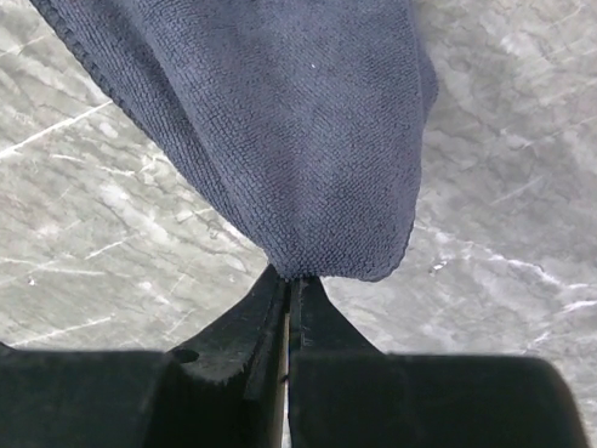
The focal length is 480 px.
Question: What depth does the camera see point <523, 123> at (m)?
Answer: 0.227

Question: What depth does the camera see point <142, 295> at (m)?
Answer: 0.315

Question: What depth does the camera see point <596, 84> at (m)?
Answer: 0.214

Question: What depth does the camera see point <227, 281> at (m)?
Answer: 0.301

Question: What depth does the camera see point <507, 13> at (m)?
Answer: 0.201

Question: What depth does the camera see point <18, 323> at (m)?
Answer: 0.342

